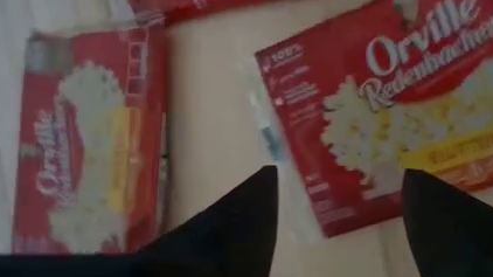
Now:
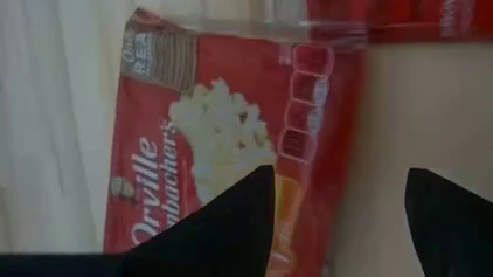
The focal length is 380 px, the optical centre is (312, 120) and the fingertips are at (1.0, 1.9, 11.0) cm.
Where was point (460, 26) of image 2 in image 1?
out of view
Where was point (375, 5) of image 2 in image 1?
out of view
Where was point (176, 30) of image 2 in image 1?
[60, 38]
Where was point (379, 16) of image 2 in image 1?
[166, 4]
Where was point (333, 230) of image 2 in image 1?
[164, 132]
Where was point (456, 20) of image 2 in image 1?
out of view
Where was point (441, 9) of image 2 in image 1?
out of view
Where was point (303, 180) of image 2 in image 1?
[141, 106]
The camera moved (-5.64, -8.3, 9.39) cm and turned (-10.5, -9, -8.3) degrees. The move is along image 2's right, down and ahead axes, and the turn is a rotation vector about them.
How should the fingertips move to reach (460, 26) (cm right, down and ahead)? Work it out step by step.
Same point in image 1: out of view, so can't triangulate
Depth ≈ 10.1 cm
Right of the camera = (x − centre x) × depth / focal length = (460 − 312) × 10.1 / 380 = 3.9 cm
Down from the camera = (y − centre y) × depth / focal length = (26 − 120) × 10.1 / 380 = -2.5 cm
Offset = (right, down, depth) − fingertips = (3.9, -2.5, 10.1) − (1.0, 1.9, 11.0) = (2.9, -4.4, -0.9) cm
Between the fingers? no
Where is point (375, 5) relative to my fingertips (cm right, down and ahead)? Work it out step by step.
Same point in image 1: out of view, so can't triangulate
Depth ≈ 11.0 cm
Right of the camera = (x − centre x) × depth / focal length = (375 − 312) × 11.0 / 380 = 1.8 cm
Down from the camera = (y − centre y) × depth / focal length = (5 − 120) × 11.0 / 380 = -3.3 cm
Offset = (right, down, depth) − fingertips = (1.8, -3.3, 11.0) − (1.0, 1.9, 11.0) = (0.8, -5.2, 0.0) cm
Between the fingers? no
